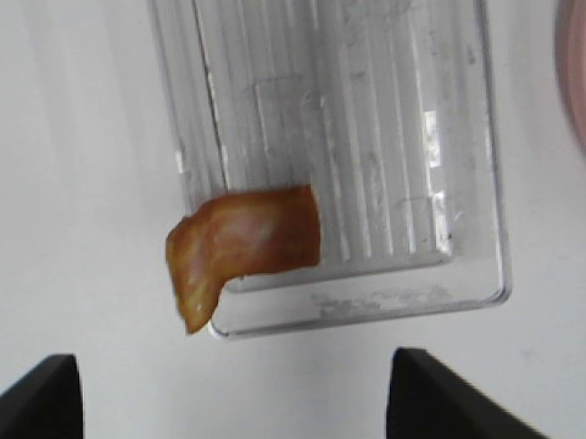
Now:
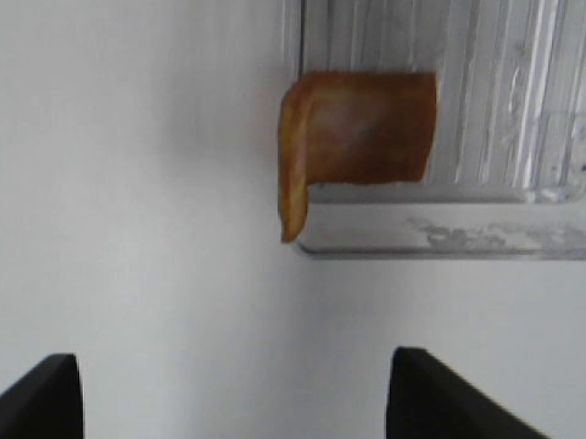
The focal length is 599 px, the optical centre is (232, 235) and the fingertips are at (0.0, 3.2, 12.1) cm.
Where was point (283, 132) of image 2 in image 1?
[170, 259]
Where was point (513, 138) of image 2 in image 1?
[384, 223]
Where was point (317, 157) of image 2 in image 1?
[230, 259]
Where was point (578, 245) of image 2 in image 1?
[436, 302]
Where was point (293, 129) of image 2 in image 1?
[178, 255]
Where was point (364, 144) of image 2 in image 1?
[269, 243]
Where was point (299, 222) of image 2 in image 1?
[202, 317]
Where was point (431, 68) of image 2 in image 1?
[307, 181]
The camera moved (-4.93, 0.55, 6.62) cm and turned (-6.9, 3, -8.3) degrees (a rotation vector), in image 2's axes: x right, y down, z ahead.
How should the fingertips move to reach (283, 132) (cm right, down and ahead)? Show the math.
Same point in image 1: (170, 259)
Lens distortion: small
Corrected for the turn = (170, 259) rotated by (6.9, -3, 8.3) degrees = (140, 175)
Disparity in x = 140 − 283 = -143 px
Pixels from centre = 140 − 232 = -92 px
Depth = (focal length × move right − pixels from centre × move ahead) ÷ disparity = (599 × (-4.93) − (-92) × 6.62) ÷ (-143) = (-2953.07 − (-609.04)) ÷ (-143) = -2344.03 ÷ (-143) = 16.4 cm
Right of the camera = (x − centre x) × depth ÷ focal length = (283 − 232) × 16.4 ÷ 599 = 1.4 cm
Down from the camera = (y − centre y) × depth ÷ focal length = (132 − 235) × 16.4 ÷ 599 = -2.8 cm
From the fingertips = (right, down, depth) − fingertips = (1.4, -2.8, 16.4) − (0.0, 3.2, 12.1) = (1.4, -6.0, 4.3) cm
Between the fingers? no
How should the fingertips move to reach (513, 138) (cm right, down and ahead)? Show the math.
Same point in image 1: (384, 223)
Lens distortion: small
Corrected for the turn = (384, 223) rotated by (6.9, -3, 8.3) degrees = (357, 171)
Disparity in x = 357 − 513 = -156 px
Pixels from centre = 357 − 232 = 125 px
Depth = (focal length × move right − pixels from centre × move ahead) ÷ disparity = (599 × (-4.93) − 125 × 6.62) ÷ (-156) = (-2953.07 − 827.5) ÷ (-156) = -3780.57 ÷ (-156) = 24.2 cm
Right of the camera ≈ 11.2 cm
Down from the camera ≈ -3.9 cm
From the fingertips = (right, down, depth) − fingertips = (11.2, -3.9, 24.2) − (0.0, 3.2, 12.1) = (11.2, -7.1, 12.1) cm
Between the fingers? no
